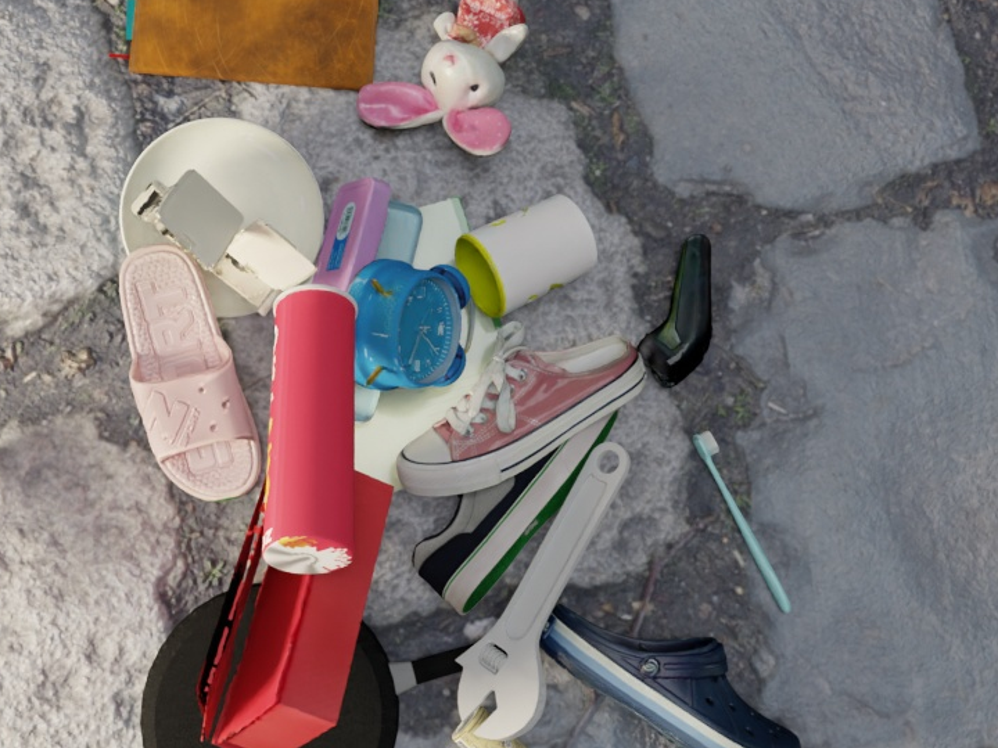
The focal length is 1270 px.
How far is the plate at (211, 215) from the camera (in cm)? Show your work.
Opposite edges: (118, 217), (323, 217)
Actual size parallel to the image plane ~ 18.7 cm
Apparent size = 323 - 118 = 205 px
Depth = focal length * actual size / apparent size = 1270 * 18.7 / 205 = 115.8 cm
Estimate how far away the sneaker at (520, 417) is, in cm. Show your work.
Opposite edges: (402, 490), (628, 342)
Actual size parallel to the image plane ~ 23.6 cm
Apparent size = sqrt((628 - 402)**2 + (490 - 342)**2) = 270 px
Depth = focal length * actual size / apparent size = 1270 * 23.6 / 270 = 111.0 cm
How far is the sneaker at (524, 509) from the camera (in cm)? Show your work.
Opposite edges: (614, 412), (443, 598)
Actual size parallel to the image plane ~ 22.6 cm
Apparent size = sqrt((614 - 443)**2 + (598 - 412)**2) = 253 px
Depth = focal length * actual size / apparent size = 1270 * 22.6 / 253 = 113.4 cm
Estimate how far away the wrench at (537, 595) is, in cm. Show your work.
Opposite edges: (606, 441), (497, 741)
Actual size parallel to the image plane ~ 27.3 cm
Apparent size = sqrt((606 - 497)**2 + (741 - 441)**2) = 319 px
Depth = focal length * actual size / apparent size = 1270 * 27.3 / 319 = 108.7 cm
